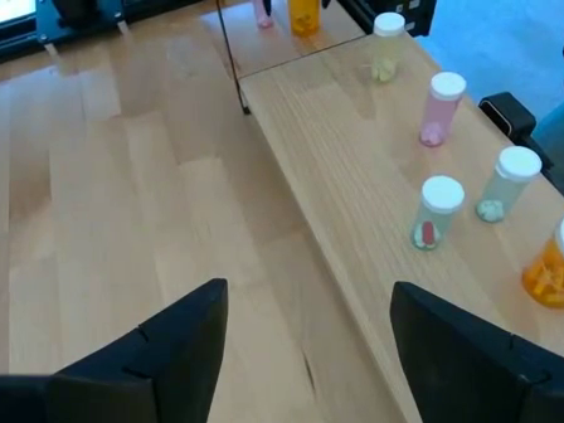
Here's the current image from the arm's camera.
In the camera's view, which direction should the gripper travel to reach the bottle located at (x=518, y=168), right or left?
Right.
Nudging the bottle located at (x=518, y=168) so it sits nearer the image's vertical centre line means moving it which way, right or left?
Left.
